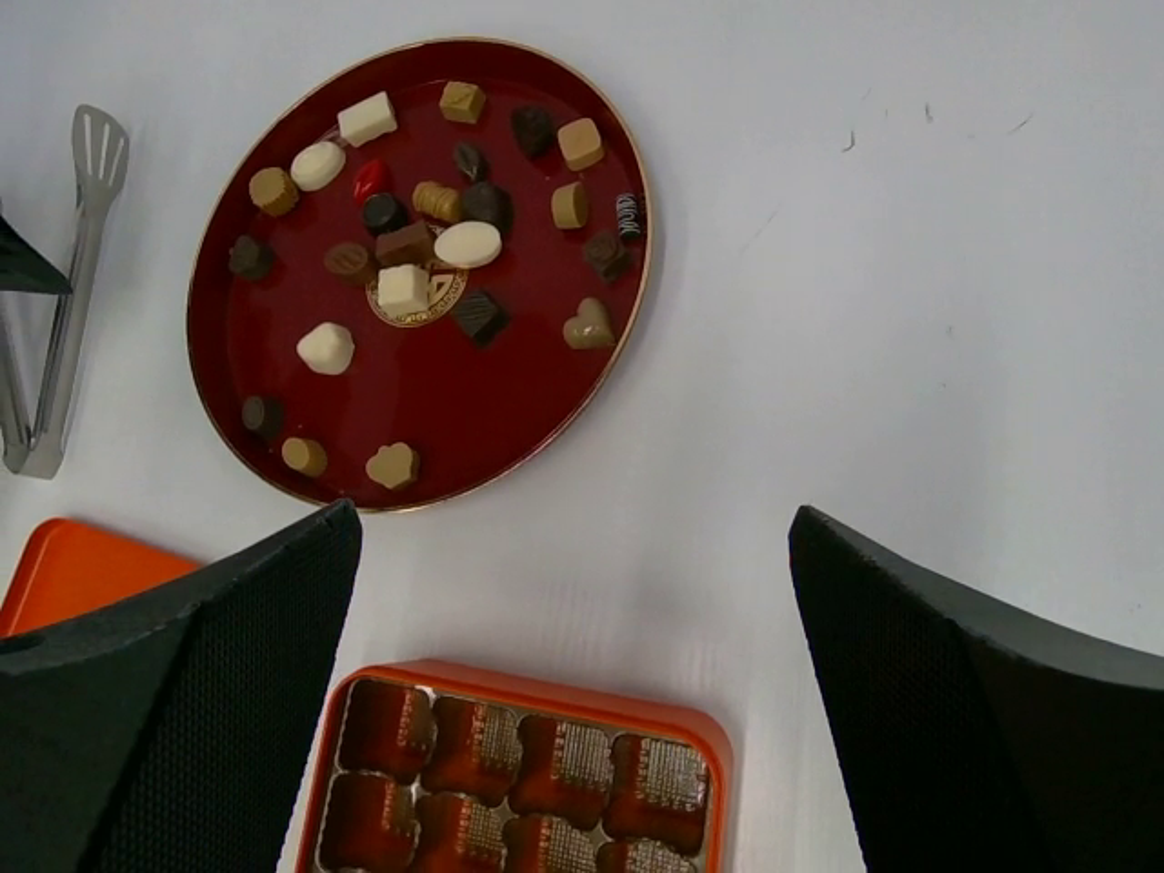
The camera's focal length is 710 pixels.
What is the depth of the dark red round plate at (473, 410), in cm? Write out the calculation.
Physical size ≈ 30.1 cm
Opposite edges: (278, 489), (561, 63)
Size in the image = √((561 - 278)² + (489 - 63)²) = 511 px
Depth = focal length × physical size / size in the image = 710 × 30.1 / 511 = 41.8 cm
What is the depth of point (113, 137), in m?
0.549
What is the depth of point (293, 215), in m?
0.475
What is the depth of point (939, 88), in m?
0.382
